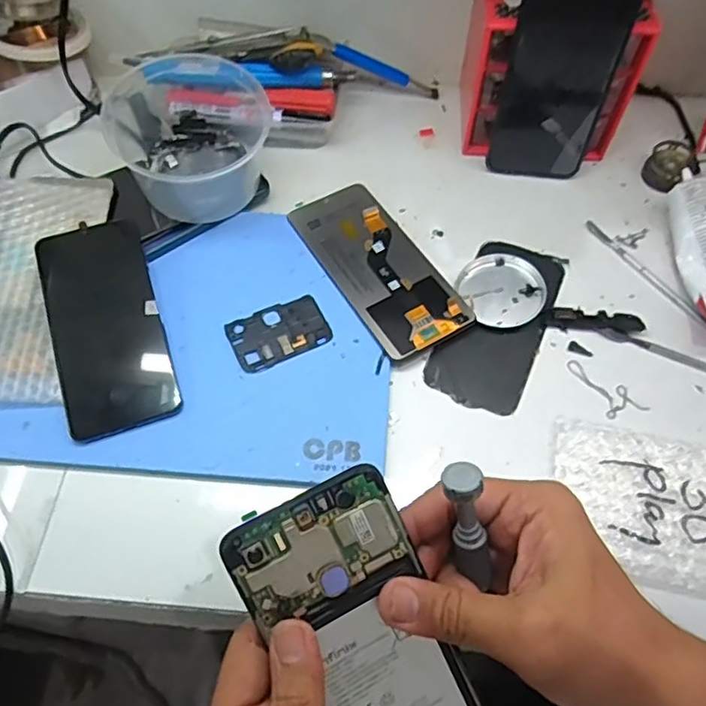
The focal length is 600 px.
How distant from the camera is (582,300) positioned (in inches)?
17.98

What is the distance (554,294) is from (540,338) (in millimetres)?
43

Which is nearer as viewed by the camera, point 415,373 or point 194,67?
point 415,373

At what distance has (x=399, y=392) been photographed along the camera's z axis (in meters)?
0.41

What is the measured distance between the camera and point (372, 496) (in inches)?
10.17

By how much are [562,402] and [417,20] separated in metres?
0.38

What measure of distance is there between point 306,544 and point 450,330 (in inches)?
8.61

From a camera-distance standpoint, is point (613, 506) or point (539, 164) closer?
point (613, 506)

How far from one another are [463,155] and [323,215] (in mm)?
147

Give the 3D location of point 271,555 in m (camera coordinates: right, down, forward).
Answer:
(-0.034, 0.085, 0.251)

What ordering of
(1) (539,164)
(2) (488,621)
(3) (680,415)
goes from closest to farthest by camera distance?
(2) (488,621) → (3) (680,415) → (1) (539,164)

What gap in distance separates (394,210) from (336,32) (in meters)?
0.20

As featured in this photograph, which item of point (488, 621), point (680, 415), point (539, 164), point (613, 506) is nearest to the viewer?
point (488, 621)

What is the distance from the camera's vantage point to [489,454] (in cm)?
39.6

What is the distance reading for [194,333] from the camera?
1.413ft

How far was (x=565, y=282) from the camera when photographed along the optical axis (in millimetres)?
467

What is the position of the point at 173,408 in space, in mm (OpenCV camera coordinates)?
(-121, 37, 402)

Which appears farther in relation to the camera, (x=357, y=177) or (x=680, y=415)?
(x=357, y=177)

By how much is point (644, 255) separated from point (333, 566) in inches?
14.41

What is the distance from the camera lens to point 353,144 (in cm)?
53.8

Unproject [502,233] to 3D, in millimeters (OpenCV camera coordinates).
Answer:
(123, -98, 491)

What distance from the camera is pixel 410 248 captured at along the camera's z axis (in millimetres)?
470

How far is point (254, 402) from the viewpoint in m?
0.41
